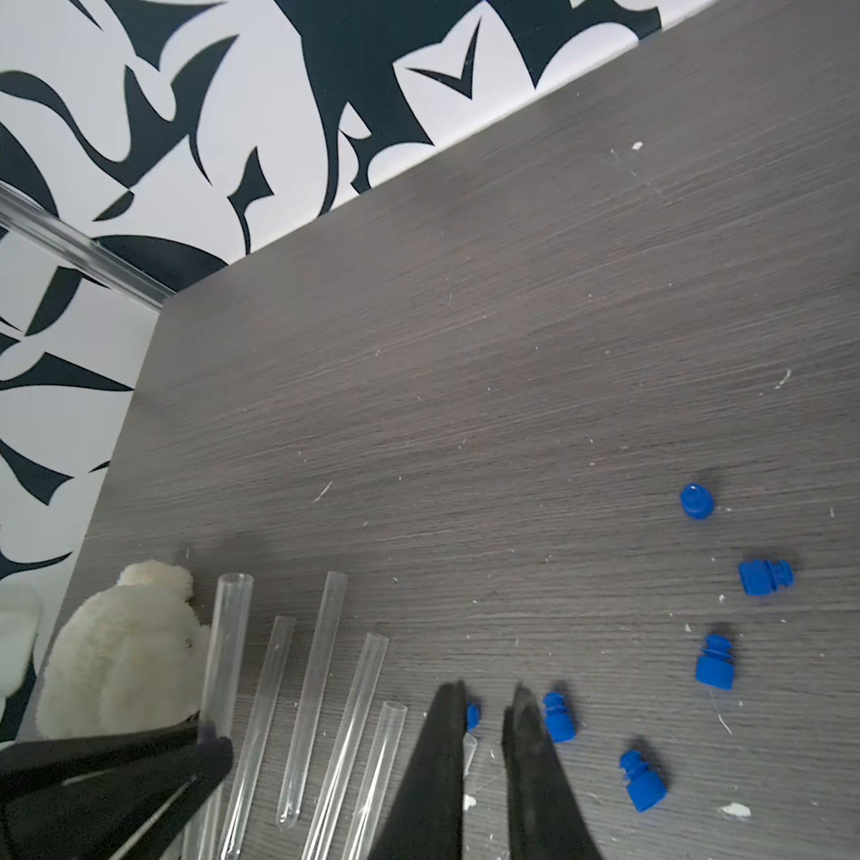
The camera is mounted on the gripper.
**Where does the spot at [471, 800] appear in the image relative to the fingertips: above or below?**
below

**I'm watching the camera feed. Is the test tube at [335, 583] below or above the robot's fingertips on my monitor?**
above

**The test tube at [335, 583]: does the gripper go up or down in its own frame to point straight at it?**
down

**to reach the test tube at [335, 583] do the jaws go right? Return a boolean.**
false

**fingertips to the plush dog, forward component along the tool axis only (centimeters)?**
15.9

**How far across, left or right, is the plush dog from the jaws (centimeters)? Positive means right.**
-25.2

